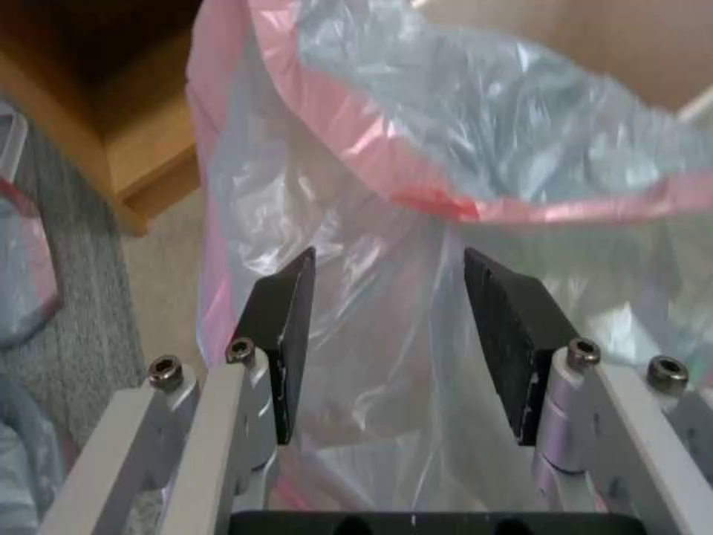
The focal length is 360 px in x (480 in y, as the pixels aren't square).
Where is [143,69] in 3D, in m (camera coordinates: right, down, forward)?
(-0.332, -0.231, 0.566)

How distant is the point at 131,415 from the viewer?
0.230ft

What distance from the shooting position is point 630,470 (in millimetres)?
62

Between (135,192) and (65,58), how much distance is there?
0.583ft

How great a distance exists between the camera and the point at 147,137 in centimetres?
51.3

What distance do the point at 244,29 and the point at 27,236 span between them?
494 mm

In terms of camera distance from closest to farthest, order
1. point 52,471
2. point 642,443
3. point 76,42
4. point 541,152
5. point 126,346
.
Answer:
point 642,443, point 541,152, point 52,471, point 126,346, point 76,42

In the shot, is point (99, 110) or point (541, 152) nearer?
point (541, 152)

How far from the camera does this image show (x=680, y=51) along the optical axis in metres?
0.264

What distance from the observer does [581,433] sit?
76mm

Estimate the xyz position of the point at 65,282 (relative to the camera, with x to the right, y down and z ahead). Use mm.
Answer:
(-423, 18, 526)

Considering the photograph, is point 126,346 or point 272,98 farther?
point 126,346

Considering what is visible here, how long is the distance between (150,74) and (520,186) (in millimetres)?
596

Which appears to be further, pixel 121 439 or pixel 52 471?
pixel 52 471

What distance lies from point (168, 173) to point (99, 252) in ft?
0.475

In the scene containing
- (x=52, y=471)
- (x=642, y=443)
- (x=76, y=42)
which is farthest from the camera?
(x=76, y=42)

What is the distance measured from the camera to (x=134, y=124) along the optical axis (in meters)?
0.523

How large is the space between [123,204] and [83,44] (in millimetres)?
271

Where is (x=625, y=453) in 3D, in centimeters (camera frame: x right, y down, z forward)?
(4.7, 2.5, 6.3)

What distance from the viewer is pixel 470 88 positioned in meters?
0.164

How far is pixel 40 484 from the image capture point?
0.389m

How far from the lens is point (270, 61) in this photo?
17.4 cm

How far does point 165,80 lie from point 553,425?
0.625 m
